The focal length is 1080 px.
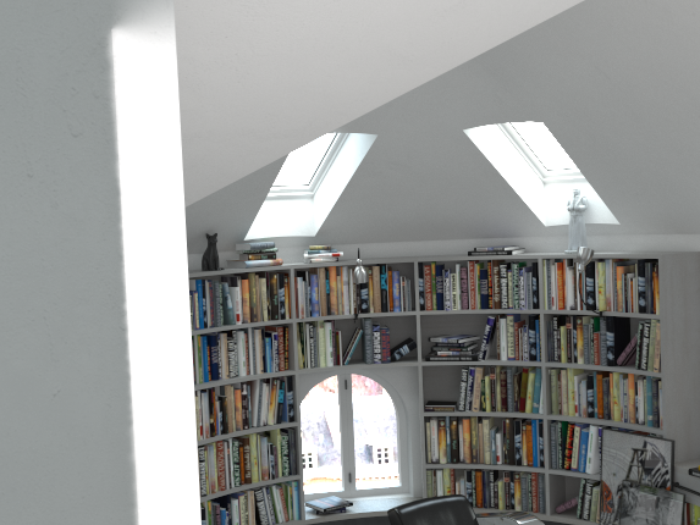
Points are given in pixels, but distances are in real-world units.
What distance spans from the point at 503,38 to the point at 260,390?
443 centimetres

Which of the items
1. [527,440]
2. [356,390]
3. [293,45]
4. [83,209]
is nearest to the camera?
[83,209]

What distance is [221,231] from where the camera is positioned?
7.62 metres

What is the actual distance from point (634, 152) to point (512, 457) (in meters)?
2.58

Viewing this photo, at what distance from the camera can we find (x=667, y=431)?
7137 millimetres

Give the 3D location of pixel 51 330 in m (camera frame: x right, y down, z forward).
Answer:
(-0.70, 0.16, 2.50)

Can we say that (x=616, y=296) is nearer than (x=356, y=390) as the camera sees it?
Yes

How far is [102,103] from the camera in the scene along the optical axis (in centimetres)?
254

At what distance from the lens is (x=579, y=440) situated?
7.71m

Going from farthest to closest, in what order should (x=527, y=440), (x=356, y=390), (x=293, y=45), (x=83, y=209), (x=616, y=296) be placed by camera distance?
(x=356, y=390) > (x=527, y=440) > (x=616, y=296) > (x=293, y=45) > (x=83, y=209)

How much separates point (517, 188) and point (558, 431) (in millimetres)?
1765

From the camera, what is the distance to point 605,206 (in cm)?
767

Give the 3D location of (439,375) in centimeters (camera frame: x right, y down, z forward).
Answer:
(68, 87, 837)

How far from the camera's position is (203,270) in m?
7.55

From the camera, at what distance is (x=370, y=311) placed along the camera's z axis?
8076 mm

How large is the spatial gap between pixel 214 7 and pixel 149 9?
677mm

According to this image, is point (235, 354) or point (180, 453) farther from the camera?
point (235, 354)

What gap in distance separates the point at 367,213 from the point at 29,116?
219 inches

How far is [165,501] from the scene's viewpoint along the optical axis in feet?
8.66

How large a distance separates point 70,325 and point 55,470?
0.35 metres

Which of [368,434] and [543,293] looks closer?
[543,293]

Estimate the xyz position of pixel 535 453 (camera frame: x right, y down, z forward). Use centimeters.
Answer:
(134, 138, 791)

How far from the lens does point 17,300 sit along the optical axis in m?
2.47
